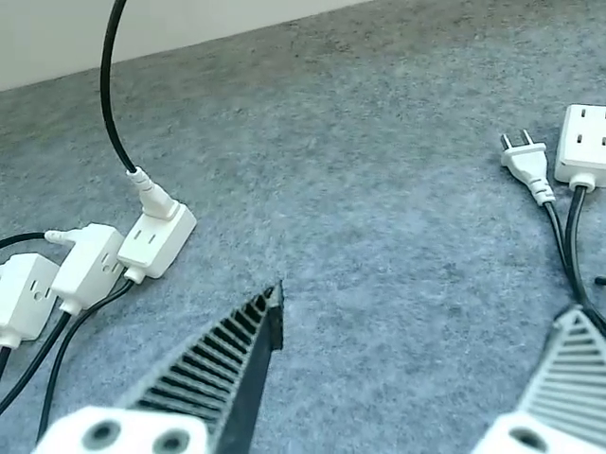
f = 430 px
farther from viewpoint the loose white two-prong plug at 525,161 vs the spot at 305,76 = spot at 305,76
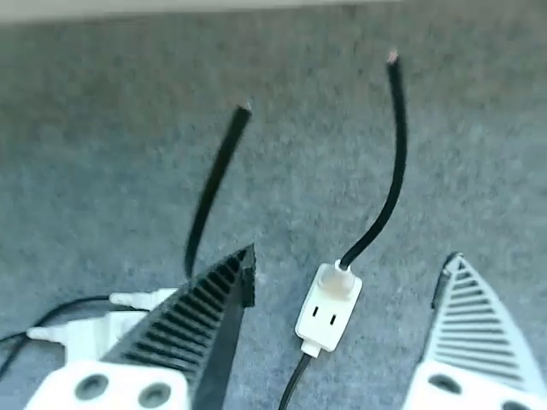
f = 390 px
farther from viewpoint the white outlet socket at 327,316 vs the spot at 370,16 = spot at 370,16
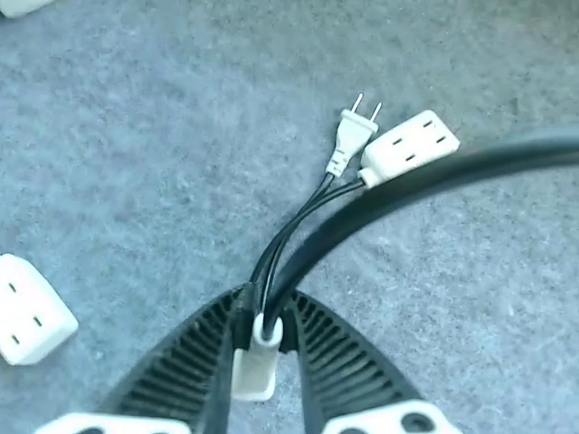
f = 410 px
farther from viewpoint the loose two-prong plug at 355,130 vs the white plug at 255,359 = loose two-prong plug
